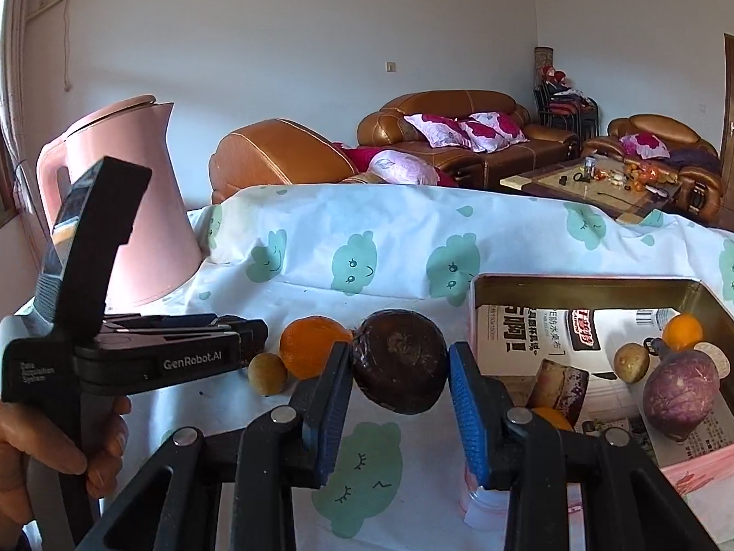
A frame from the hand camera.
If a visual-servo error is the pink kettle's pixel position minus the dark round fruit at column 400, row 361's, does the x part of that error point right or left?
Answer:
left
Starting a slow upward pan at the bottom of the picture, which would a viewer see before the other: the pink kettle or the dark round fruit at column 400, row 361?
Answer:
the dark round fruit
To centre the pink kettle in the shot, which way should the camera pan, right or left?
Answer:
left
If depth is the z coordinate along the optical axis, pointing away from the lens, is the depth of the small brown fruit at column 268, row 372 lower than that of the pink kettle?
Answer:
yes
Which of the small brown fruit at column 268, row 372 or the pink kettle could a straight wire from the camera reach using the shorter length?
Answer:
the small brown fruit
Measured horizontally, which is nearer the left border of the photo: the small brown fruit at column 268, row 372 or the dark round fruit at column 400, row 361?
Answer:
the small brown fruit
